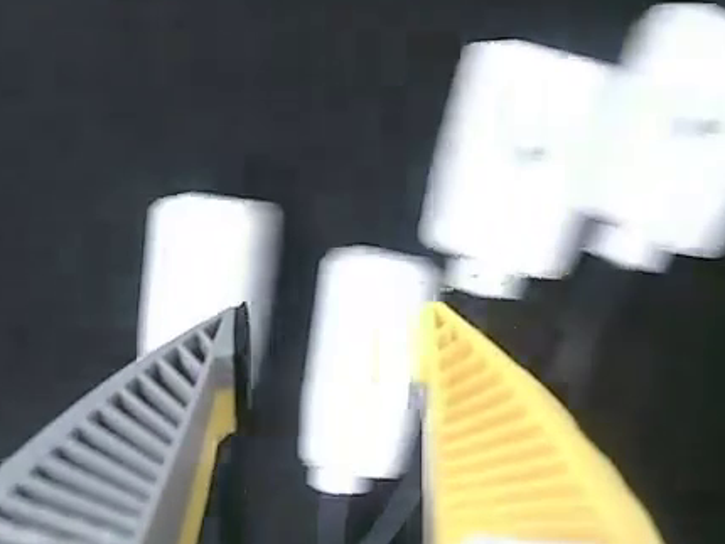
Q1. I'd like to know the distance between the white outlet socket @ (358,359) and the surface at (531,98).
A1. 3.0 inches

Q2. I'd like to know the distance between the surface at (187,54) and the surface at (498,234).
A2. 4.0 inches

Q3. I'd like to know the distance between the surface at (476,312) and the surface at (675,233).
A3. 2.0 inches

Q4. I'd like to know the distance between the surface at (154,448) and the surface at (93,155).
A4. 5.5 inches

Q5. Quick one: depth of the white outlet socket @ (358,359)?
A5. 7.0 inches

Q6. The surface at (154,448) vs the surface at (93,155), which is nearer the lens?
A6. The surface at (154,448)

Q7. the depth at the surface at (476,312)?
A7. 8.2 inches

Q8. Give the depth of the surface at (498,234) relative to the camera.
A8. 7.6 inches

